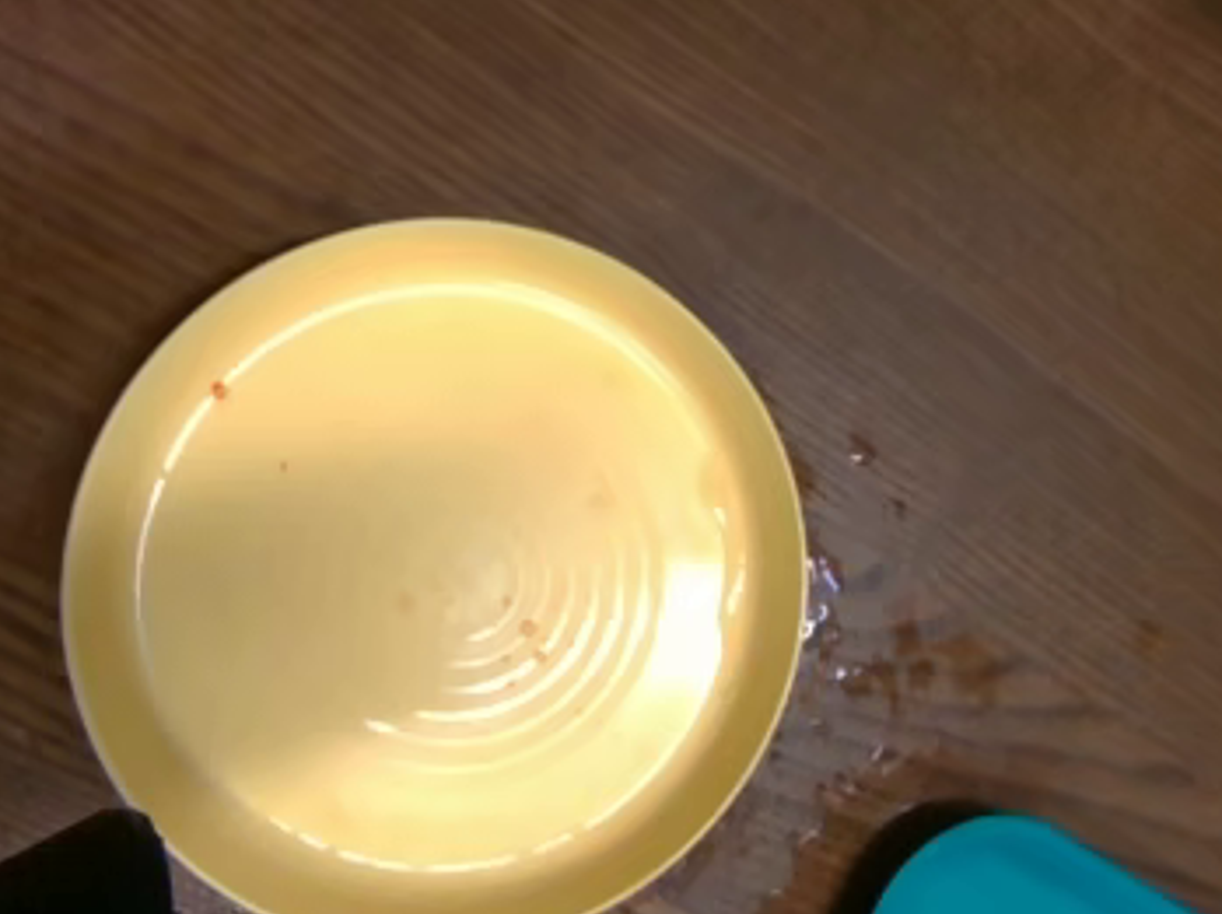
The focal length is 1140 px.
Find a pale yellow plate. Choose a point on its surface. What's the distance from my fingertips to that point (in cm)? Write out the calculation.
Where the fingertips would meet: at (710, 872), depth ~ 9.5 cm
Pale yellow plate: at (439, 565), depth ~ 30.8 cm
Ahead = object depth - fingertip depth = 30.8 - 9.5 = 21.3 cm
Right of the fingertips ~ -7.5 cm
Down from the fingertips ~ -0.8 cm
Straight-line distance = sqrt(ahead**2 + right**2 + down**2) = sqrt(21.3**2 + (-7.5)**2 + (-0.8)**2) = 22.6 cm
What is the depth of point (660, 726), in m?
0.325
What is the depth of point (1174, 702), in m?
0.409
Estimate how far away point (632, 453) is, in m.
0.326
